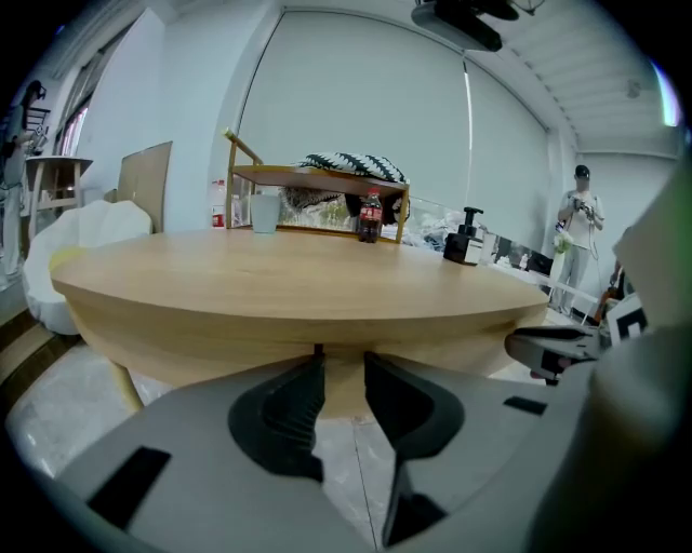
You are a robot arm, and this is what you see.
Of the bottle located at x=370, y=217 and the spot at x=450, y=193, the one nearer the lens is the bottle located at x=370, y=217.
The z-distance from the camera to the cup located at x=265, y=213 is 14.8 inches.
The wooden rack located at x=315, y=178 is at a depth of 21.7 inches.
